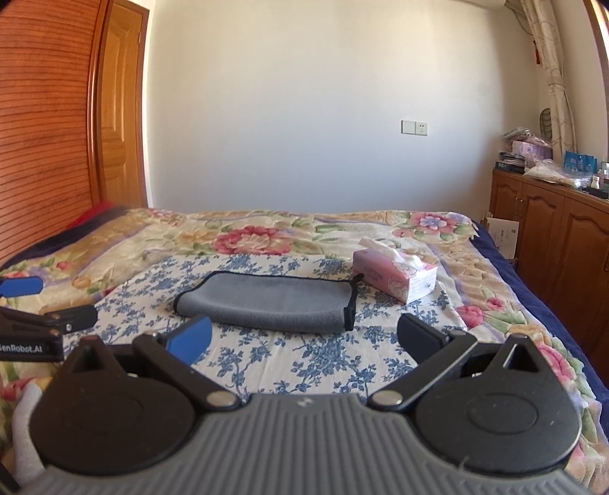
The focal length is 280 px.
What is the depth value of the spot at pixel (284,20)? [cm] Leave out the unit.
140

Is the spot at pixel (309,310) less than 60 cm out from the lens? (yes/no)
Yes

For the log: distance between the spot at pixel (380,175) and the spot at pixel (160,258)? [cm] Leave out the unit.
141

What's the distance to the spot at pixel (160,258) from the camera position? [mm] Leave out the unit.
722

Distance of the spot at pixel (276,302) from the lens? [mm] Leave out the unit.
479

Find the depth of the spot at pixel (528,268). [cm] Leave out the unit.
115

